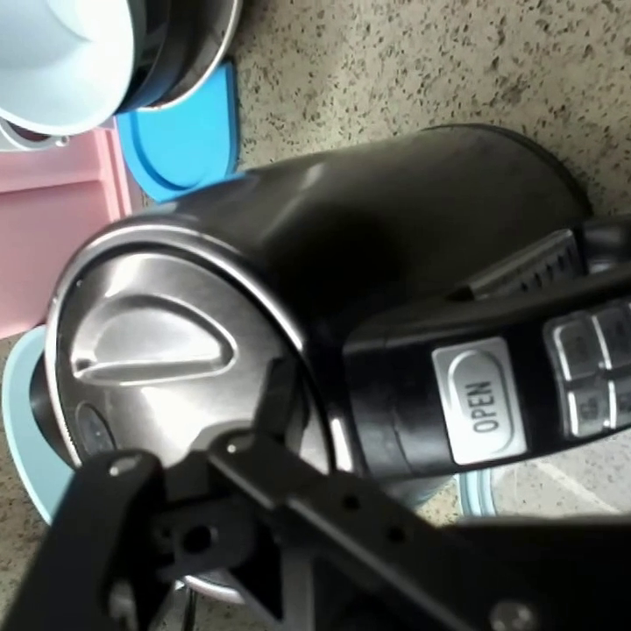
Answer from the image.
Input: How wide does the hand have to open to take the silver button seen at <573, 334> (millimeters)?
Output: 10mm
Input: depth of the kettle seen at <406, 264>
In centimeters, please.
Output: 19.4cm
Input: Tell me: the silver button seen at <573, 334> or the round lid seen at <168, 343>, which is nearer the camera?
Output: the silver button
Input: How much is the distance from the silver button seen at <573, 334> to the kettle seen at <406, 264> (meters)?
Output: 0.062m
